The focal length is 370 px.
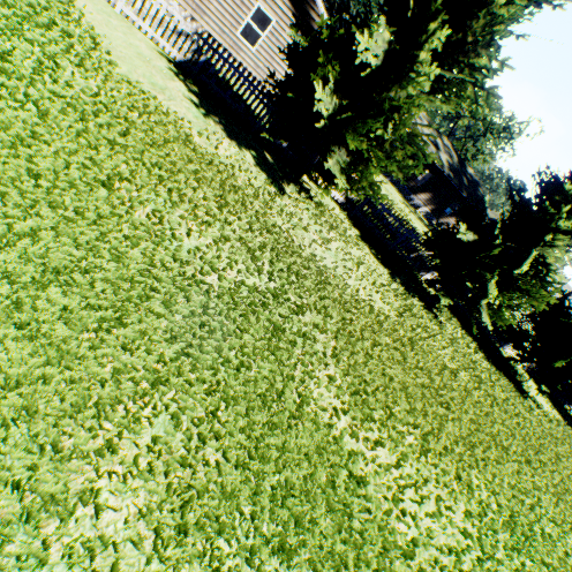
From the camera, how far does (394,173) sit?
448 inches

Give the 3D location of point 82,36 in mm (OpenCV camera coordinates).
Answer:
(-4097, -5024, 7275)

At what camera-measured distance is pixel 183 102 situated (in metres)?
9.35

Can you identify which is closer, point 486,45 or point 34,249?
point 34,249

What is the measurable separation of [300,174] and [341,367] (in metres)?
6.92

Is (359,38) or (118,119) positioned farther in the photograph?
(359,38)

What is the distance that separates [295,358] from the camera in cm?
561

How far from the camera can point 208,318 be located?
4.72 metres

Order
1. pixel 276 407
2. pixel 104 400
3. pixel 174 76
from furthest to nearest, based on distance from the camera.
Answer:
1. pixel 174 76
2. pixel 276 407
3. pixel 104 400

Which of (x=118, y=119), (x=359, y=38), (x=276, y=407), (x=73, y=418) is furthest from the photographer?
(x=359, y=38)

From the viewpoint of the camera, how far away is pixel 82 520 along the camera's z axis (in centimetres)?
252

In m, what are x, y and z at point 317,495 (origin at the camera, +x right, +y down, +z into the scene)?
(0.36, 2.40, 4.26)

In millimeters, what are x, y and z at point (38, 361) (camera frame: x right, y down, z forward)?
(-1995, 610, 2919)

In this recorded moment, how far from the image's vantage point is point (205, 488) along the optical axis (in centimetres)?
329

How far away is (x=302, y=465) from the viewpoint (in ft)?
14.3

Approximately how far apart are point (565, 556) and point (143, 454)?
10.2m

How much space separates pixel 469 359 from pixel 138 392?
1320 centimetres

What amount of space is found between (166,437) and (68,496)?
37.4 inches

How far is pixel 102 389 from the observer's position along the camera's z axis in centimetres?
323

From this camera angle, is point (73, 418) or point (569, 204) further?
point (569, 204)

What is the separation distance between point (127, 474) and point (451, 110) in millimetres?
10948

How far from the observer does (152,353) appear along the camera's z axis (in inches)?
149

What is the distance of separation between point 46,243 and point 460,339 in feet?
47.5
